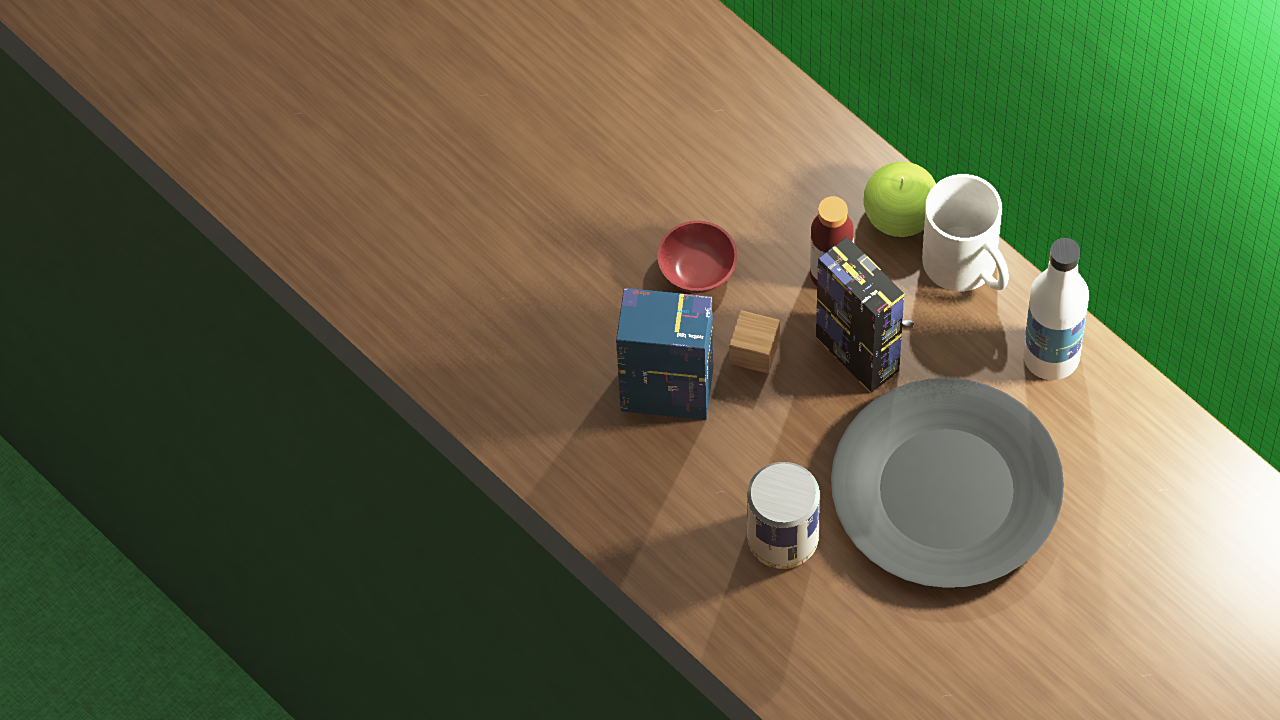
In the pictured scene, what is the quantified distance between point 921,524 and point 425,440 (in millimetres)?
699

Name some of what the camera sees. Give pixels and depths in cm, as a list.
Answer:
- bottle (1056, 315): 448.5 cm
- box (665, 353): 447.2 cm

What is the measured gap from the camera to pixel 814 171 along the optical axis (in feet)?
15.527

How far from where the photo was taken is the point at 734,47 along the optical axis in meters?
4.806

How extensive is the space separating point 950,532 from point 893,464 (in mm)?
97

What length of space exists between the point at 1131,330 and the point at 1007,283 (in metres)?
0.821

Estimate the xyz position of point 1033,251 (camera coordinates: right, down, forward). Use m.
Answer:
(0.491, -0.136, 5.458)

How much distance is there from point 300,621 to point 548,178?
0.603 m

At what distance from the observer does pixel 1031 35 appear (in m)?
5.050

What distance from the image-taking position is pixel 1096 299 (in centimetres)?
541.1

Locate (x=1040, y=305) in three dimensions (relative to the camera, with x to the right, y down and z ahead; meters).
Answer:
(0.411, -0.056, 4.487)

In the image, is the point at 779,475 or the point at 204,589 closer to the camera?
the point at 779,475

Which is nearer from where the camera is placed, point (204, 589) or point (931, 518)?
point (931, 518)

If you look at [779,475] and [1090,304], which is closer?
[779,475]

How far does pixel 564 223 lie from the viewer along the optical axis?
4711mm

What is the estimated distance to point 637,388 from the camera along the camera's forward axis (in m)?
4.552

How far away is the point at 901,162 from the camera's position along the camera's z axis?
4.663 m

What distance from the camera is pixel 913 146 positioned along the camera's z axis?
5519 millimetres
